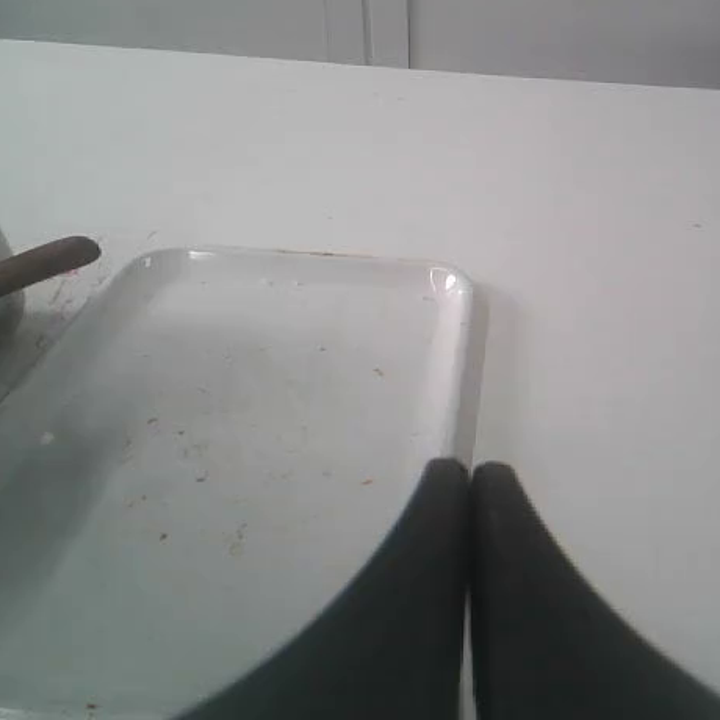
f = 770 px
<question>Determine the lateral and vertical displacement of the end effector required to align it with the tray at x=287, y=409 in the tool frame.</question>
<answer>8.5cm to the left; 10.2cm down.</answer>
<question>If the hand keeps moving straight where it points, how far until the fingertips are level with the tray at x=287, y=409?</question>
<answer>22.8cm.</answer>
